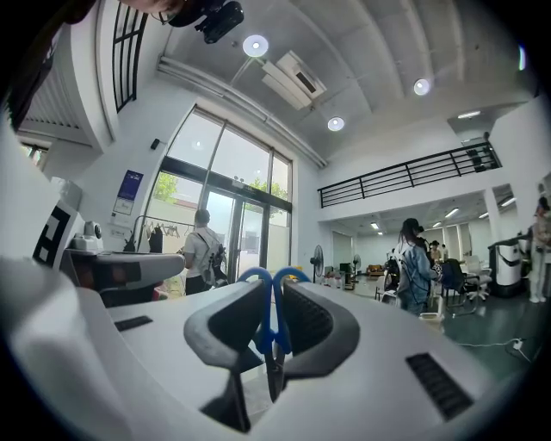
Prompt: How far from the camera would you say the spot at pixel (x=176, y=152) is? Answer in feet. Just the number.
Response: 6.7

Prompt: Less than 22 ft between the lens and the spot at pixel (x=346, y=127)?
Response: yes

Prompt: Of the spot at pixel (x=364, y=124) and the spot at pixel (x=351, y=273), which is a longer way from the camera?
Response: spot at pixel (x=351, y=273)

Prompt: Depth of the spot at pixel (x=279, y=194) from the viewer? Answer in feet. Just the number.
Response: 12.6

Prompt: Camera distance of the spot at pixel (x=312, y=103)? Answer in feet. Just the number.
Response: 11.0

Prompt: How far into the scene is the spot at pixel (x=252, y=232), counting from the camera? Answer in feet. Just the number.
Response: 9.8

